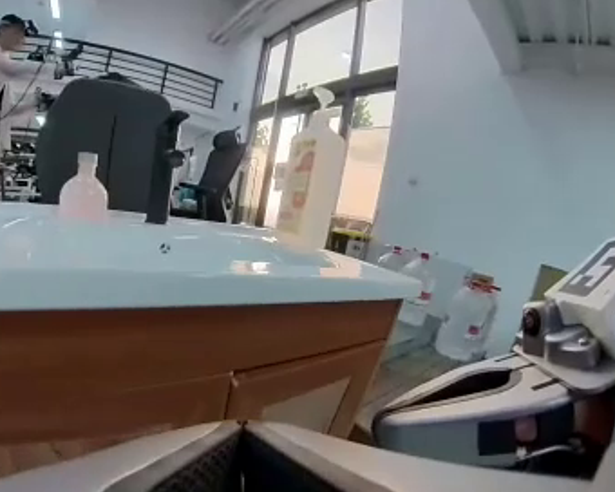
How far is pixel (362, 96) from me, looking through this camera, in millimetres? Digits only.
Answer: 3758
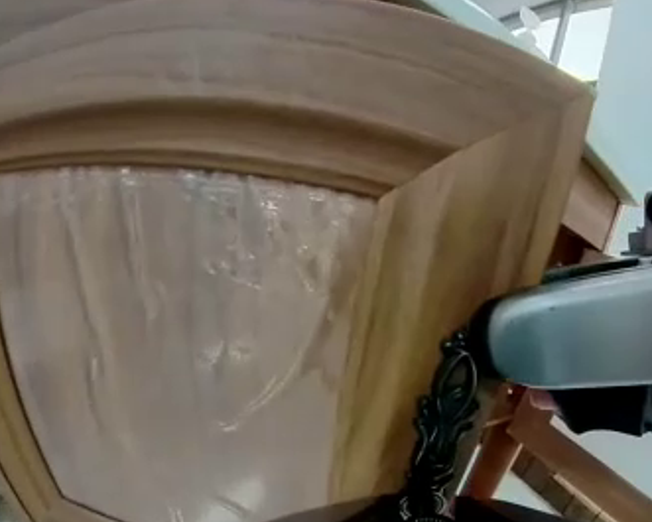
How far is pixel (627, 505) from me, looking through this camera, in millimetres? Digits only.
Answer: 146
